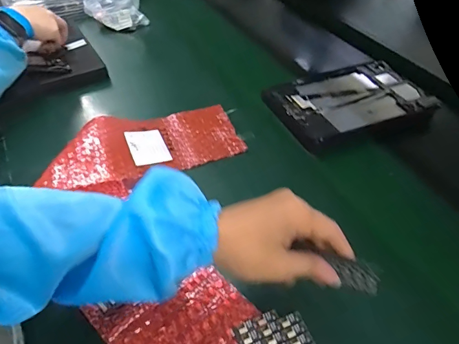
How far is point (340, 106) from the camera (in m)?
0.585
